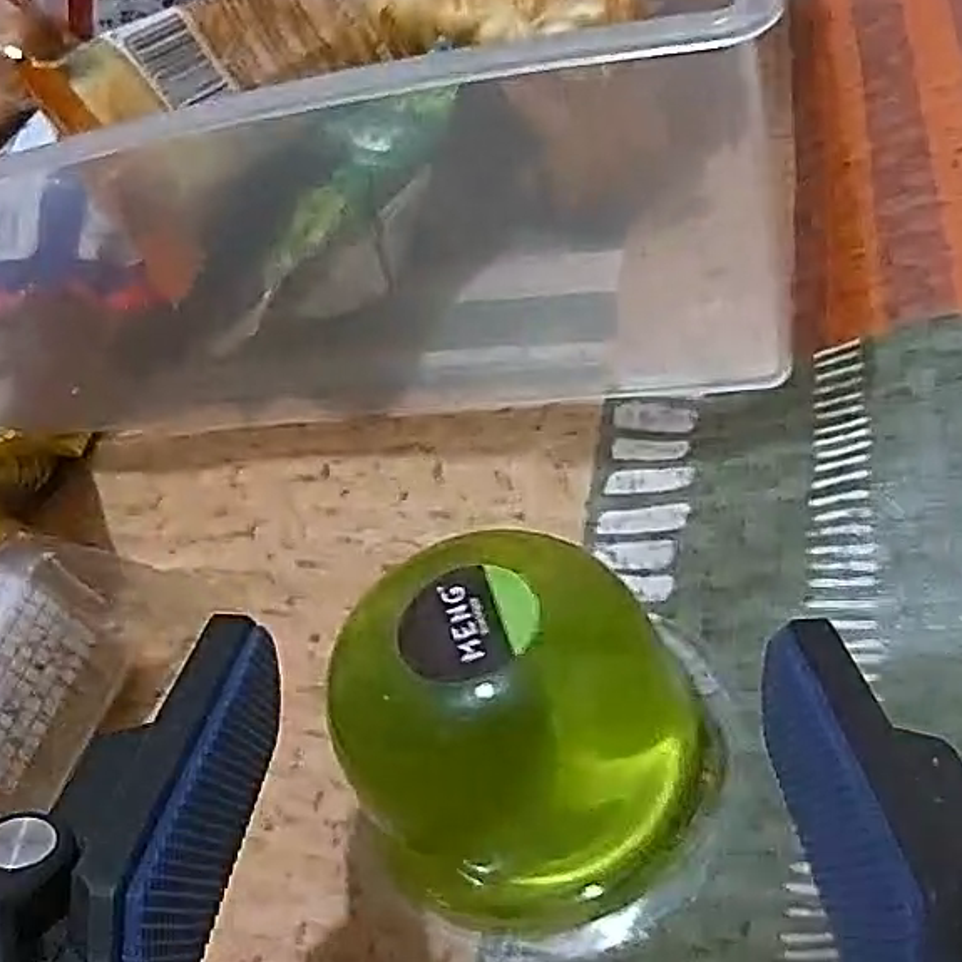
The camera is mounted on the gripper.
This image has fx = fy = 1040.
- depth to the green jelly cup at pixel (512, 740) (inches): 4.3
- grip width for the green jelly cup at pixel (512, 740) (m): 0.041
